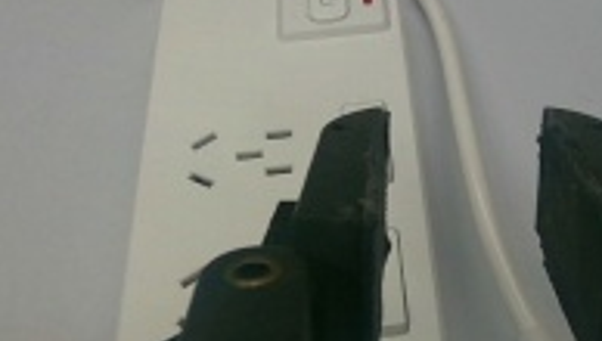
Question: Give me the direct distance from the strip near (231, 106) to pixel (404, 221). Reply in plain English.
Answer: The estimated distance from pixel (404, 221) to the strip near (231, 106) is 69 mm.

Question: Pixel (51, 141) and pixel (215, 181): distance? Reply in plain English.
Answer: Pixel (51, 141) and pixel (215, 181) sit about 81 mm from each other.

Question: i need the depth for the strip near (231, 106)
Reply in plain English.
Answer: The strip near (231, 106) has a depth from the camera of 220 mm.

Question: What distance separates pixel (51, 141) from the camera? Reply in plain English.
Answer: The estimated depth of pixel (51, 141) from the camera is 256 mm.

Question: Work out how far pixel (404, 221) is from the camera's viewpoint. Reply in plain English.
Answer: From where the picture was taken, pixel (404, 221) is about 189 mm away.

